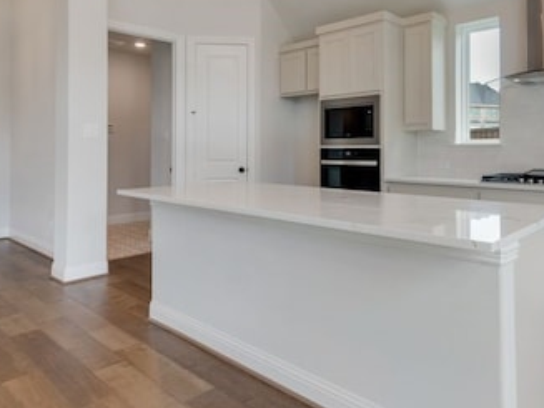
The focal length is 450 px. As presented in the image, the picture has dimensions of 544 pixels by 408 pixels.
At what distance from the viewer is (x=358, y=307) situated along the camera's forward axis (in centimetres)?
186

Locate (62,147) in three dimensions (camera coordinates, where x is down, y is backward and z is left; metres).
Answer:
(-0.51, -4.09, 1.71)

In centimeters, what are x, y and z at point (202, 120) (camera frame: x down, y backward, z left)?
(-97, -525, 76)

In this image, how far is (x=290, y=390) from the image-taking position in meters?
2.20

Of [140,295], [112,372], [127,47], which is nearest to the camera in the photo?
[112,372]

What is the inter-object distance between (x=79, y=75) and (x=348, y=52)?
2.40m

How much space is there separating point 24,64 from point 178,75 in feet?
5.65

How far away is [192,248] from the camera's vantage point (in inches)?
111

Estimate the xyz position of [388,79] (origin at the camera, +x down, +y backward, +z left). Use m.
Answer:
(-1.17, -3.95, -1.09)

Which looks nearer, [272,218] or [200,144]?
[272,218]

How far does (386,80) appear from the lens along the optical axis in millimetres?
3942

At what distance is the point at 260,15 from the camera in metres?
5.17

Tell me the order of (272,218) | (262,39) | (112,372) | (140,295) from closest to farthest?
(272,218) < (112,372) < (140,295) < (262,39)

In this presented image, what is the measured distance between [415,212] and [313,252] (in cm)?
50

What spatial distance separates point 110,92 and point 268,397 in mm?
5895

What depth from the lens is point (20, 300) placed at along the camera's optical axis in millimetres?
3749

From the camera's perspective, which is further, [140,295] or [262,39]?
[262,39]

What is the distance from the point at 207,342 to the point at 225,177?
2.89 meters

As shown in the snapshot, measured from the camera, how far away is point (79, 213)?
163 inches

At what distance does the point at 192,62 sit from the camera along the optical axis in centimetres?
512

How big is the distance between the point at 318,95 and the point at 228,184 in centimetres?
218

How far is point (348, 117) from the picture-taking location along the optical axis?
4.33 m

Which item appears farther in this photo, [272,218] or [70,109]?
[70,109]
